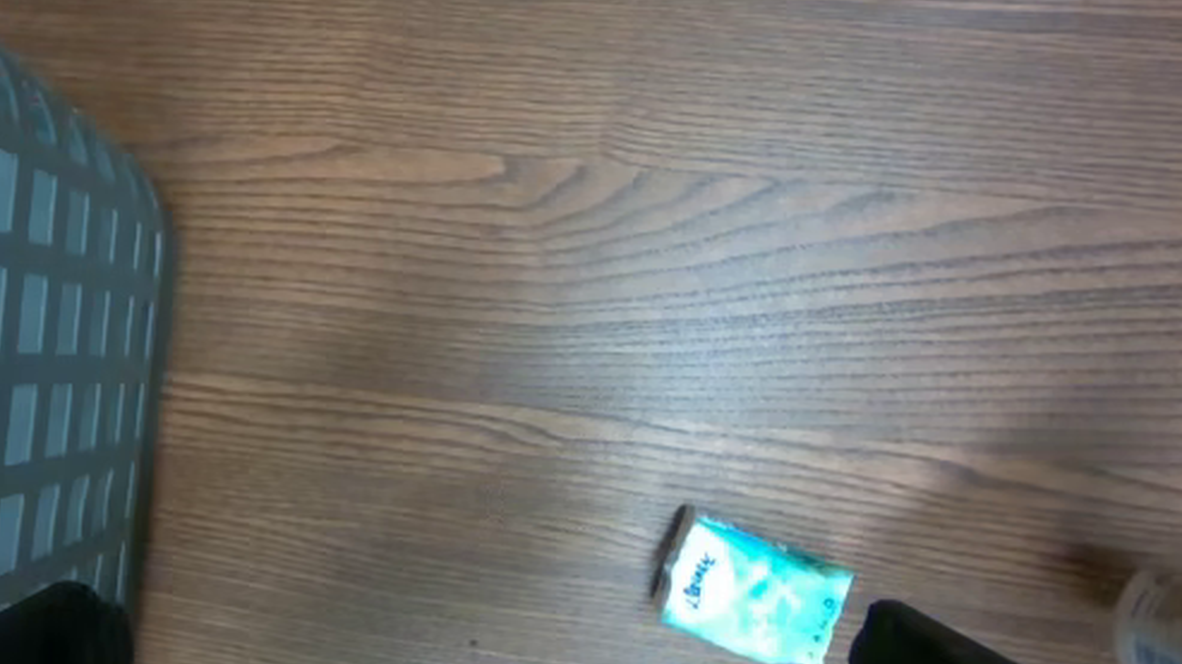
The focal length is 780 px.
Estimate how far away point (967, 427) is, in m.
0.365
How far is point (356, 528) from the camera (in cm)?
38.6
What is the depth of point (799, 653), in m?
0.340
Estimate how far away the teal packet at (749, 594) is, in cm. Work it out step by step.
Physical size ≈ 7.7 cm
Edge pixels: (664, 559), (833, 629)
Apparent size = √((833 - 664)² + (629 - 559)²) = 183 px
Depth = focal length × physical size / apparent size = 780 × 7.7 / 183 = 32.8 cm
